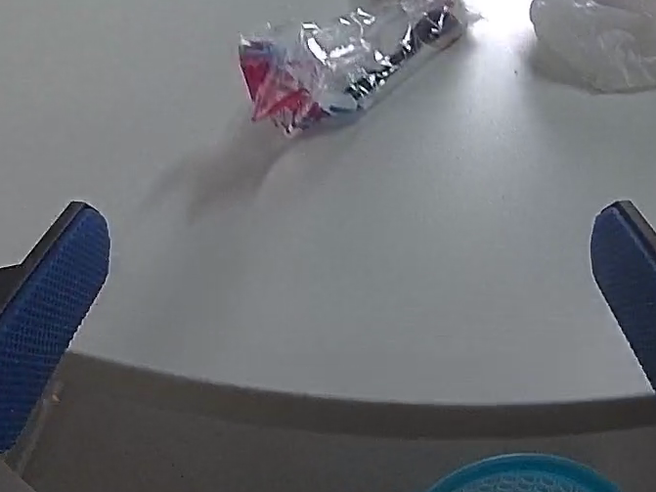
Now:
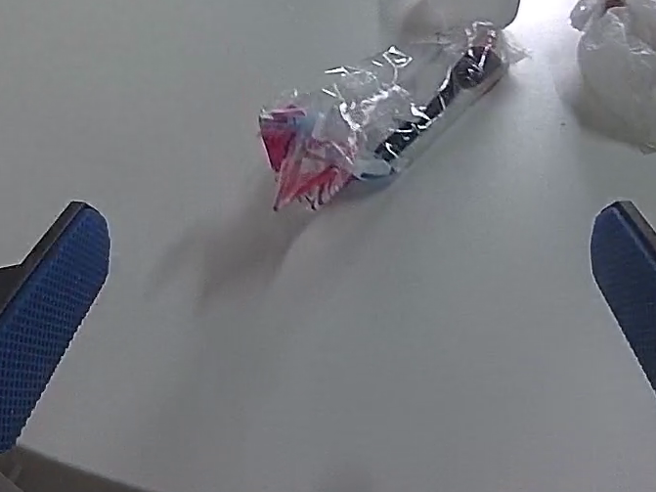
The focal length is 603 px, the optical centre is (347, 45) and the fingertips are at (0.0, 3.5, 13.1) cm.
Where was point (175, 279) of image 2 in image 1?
[168, 195]
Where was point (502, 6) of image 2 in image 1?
out of view
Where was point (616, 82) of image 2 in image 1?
[563, 32]
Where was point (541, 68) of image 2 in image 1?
[497, 28]
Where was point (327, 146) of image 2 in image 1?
[298, 71]
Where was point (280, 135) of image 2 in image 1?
[256, 65]
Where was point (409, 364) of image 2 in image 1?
[377, 263]
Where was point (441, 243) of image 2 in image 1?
[404, 167]
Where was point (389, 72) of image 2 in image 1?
[356, 29]
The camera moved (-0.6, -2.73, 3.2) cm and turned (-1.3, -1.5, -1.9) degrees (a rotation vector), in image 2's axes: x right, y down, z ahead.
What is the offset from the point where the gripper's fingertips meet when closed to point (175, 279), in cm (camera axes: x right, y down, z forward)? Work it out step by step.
Match in image 1: (168, 195)
Lens distortion: too large to triangulate
Depth: about 18.4 cm
Right of the camera: about -5.7 cm
Down from the camera: about 7.8 cm
Offset = (right, down, depth) - fingertips = (-5.7, 7.8, 18.4) - (0.0, 3.5, 13.1) = (-5.7, 4.3, 5.3) cm
If I closed now, would that point be between the fingertips? no
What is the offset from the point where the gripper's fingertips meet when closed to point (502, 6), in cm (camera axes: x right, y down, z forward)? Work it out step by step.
Match in image 1: out of view, so can't triangulate
Depth: about 34.8 cm
Right of the camera: about 9.1 cm
Down from the camera: about -2.3 cm
Offset = (right, down, depth) - fingertips = (9.1, -2.3, 34.8) - (0.0, 3.5, 13.1) = (9.1, -5.8, 21.7) cm
If I closed now, would that point be between the fingertips? no
